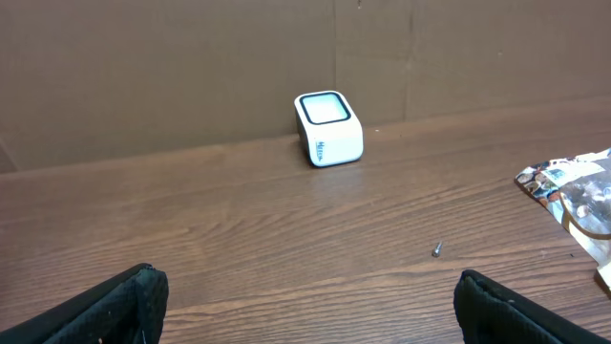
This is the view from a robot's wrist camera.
Q: For the small screw near (435, 252), what's the left/right correction for the gripper?
A: right: 5.3 inches
Q: how far ahead of the gripper tips is the small screw near (435, 252) along its axis
A: ~7.2 inches
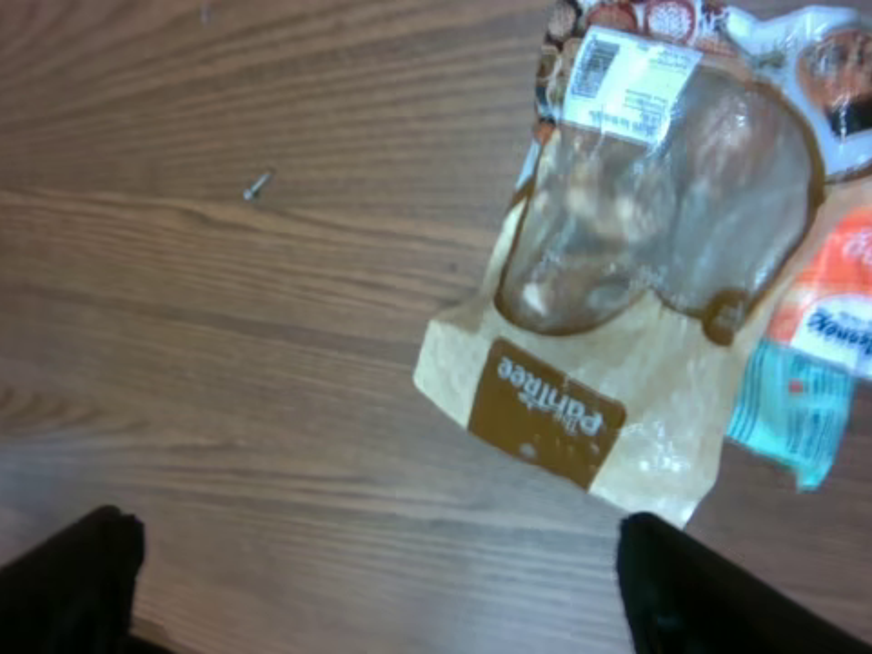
Q: For the small screw near (264, 178), what's the left/right correction for the gripper?
A: left: 3.1 inches
Q: how far ahead of the gripper tips is the small screw near (264, 178) along its axis
A: ~11.2 inches
